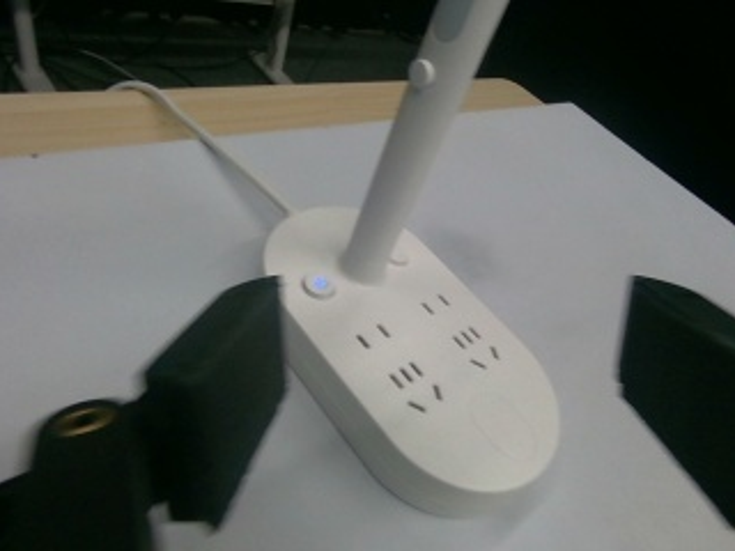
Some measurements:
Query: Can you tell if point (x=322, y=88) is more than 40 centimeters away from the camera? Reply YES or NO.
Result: YES
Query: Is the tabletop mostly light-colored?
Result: Yes, it is.
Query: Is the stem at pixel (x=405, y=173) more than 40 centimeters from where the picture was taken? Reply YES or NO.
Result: NO
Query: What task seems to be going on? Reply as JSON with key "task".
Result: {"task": "operating or grasping the white socket base on the table"}
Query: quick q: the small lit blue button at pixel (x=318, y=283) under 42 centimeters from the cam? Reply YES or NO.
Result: YES
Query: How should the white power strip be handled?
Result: Grip it by the sides of its base, keep metal out of the sockets, and avoid tugging its cord.
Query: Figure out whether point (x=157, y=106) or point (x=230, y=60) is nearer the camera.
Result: point (x=157, y=106)
